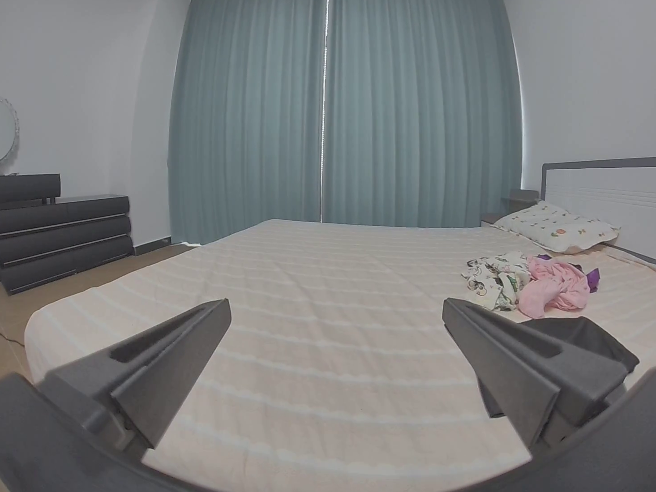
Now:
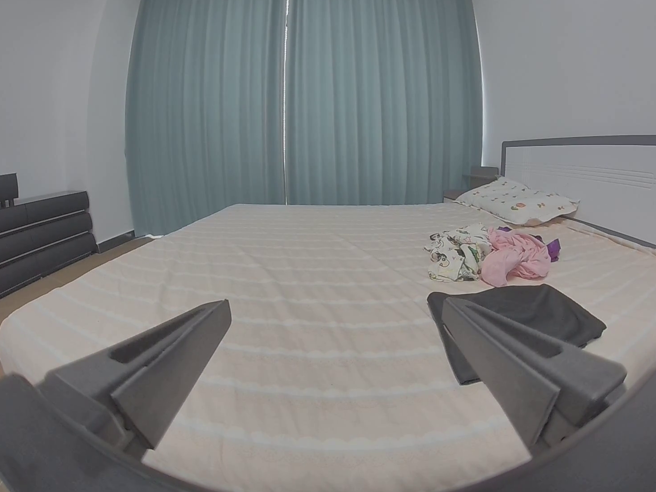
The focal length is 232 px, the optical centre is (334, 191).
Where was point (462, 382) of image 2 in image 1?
[492, 415]
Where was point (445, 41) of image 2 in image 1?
[483, 60]
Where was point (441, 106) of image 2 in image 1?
[480, 127]
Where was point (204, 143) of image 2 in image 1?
[244, 158]
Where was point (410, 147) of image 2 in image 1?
[448, 169]
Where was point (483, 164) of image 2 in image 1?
[523, 187]
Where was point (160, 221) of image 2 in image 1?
[198, 230]
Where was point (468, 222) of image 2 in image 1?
[506, 249]
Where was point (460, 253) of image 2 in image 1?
[498, 281]
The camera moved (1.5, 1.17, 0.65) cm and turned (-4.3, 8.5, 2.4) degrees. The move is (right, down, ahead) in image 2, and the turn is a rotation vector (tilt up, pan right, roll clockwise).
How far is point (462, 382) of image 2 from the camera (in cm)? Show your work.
Same point in image 1: (492, 415)
Lens distortion: too large to triangulate
Depth by eye ≈ 24.3 cm
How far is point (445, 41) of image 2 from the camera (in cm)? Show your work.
Same point in image 1: (483, 60)
Lens distortion: too large to triangulate
Depth by eye ≈ 169.8 cm
